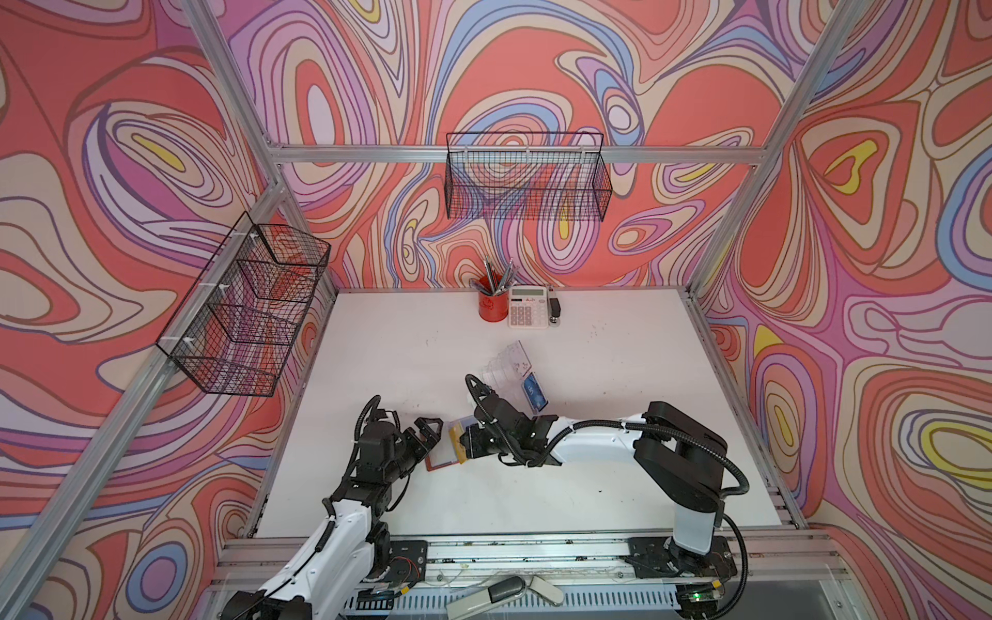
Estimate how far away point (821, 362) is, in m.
0.78
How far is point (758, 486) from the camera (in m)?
0.85
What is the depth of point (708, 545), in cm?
61.5
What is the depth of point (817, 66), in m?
0.78
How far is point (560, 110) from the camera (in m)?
0.89
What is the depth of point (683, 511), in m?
0.56
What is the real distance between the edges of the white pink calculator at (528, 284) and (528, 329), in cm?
16.6
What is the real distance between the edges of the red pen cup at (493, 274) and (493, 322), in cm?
14.4
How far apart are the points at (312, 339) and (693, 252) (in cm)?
121.3
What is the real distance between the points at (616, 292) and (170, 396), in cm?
115.2
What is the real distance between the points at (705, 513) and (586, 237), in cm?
83.1
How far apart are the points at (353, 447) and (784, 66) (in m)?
1.18
